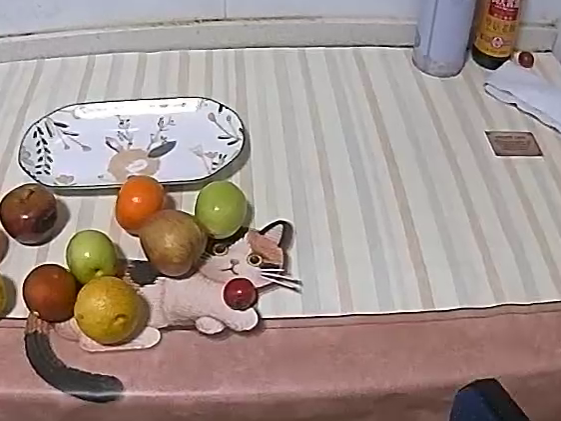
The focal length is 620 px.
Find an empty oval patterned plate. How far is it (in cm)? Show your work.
Pixel: (135, 143)
Edges: (17, 152), (249, 139)
Span in the image = √((249 - 17)² + (152 - 139)²) = 232 px
Physical span ≈ 28.7 cm
Distance from the camera = focal length × physical span / span in the image = 620 × 28.7 / 232 = 76.7 cm
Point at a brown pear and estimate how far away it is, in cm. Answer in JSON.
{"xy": [173, 243], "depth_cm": 59.9}
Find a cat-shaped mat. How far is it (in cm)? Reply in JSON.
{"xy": [188, 302], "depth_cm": 61.0}
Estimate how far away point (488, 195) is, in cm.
68.0
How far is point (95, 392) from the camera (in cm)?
54.5
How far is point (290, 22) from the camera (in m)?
0.887
